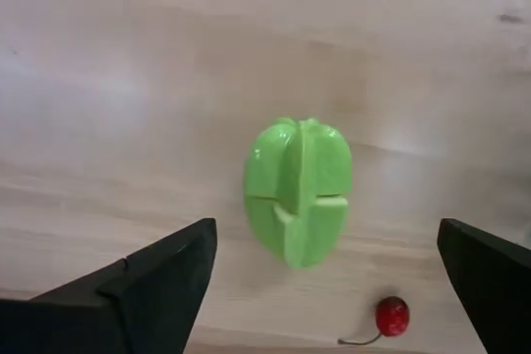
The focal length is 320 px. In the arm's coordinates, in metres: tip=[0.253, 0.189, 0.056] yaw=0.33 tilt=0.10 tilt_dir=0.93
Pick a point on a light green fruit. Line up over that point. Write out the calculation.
Light green fruit: pixel (296, 190)
Spot straight below the gripper: (323, 203)
Error right in the picture: about -0.012 m
Error up in the picture: about 0.006 m
Picture right, in the arm's axes = (cos(yaw), sin(yaw)) = (cos(0.33), sin(0.33)) = (0.946, 0.324)
Picture up, in the arm's axes = (-sin(yaw), cos(yaw)) = (-0.324, 0.946)
Move = error right * picture right + error up * picture up = -0.012 * (0.946, 0.324) + 0.006 * (-0.324, 0.946) = (-0.013, 0.002) m
New position = tip + move = (0.253, 0.189) + (-0.013, 0.002) = (0.240, 0.191) m
Distance to move = sqrt((-0.013)^2 + 0.002^2) = 0.013 m
Already lined up (within 0.02 m)? 0.013 < 0.02, so yes
